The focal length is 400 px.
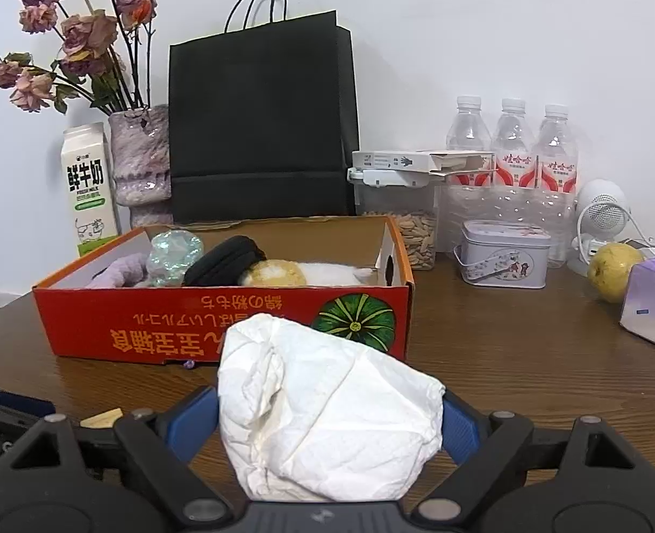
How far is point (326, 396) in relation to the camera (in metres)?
0.126

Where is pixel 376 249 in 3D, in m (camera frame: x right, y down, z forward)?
(0.060, -0.021, 0.484)

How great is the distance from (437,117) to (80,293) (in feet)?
1.606

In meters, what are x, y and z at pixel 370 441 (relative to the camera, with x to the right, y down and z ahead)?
(0.013, 0.052, 0.112)

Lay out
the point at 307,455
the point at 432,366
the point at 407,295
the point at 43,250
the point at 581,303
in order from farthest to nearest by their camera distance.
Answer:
the point at 43,250 > the point at 581,303 > the point at 432,366 > the point at 407,295 > the point at 307,455

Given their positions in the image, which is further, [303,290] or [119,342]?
[119,342]

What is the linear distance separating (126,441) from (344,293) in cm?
20.1

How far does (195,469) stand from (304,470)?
124 millimetres

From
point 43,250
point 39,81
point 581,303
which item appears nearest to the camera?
point 581,303

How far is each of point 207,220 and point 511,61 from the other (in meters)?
0.484

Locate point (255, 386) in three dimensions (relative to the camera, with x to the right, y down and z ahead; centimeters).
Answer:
(-2.4, 4.0, 12.8)

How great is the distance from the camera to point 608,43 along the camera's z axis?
0.407 m

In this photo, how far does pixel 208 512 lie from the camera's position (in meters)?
0.051

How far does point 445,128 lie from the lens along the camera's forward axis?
1.732 ft

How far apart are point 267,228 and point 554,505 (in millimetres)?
462

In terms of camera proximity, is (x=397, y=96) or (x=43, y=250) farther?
(x=43, y=250)

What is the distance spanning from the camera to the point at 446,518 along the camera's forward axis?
2.00 inches

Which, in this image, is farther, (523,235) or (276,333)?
(523,235)

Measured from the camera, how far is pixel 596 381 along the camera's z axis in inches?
9.83

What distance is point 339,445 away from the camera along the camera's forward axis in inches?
4.39

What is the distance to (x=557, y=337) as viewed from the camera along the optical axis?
319 mm

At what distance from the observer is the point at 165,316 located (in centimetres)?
28.2

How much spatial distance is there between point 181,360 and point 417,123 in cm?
43.9
